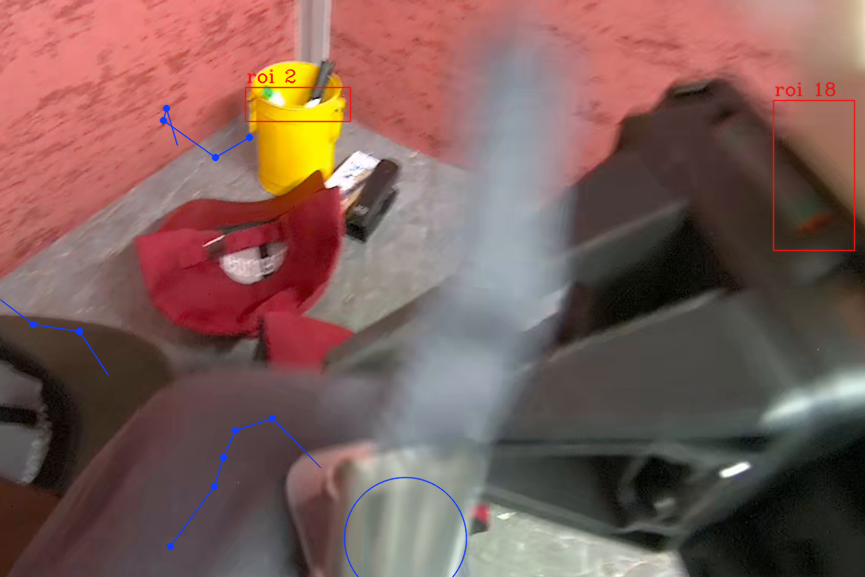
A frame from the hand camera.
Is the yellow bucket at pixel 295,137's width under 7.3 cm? No
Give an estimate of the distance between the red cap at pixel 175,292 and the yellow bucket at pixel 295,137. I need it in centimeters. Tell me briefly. Looks like 22.0 cm.
